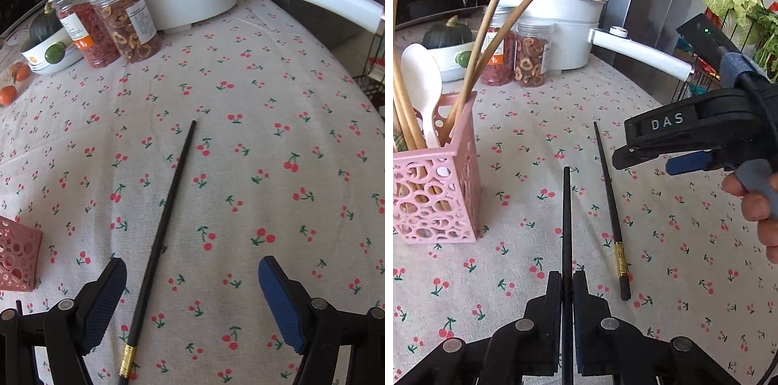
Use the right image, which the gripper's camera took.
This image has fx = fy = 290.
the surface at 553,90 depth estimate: 15.4 inches
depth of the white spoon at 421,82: 5.1 inches
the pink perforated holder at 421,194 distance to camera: 5.2 inches
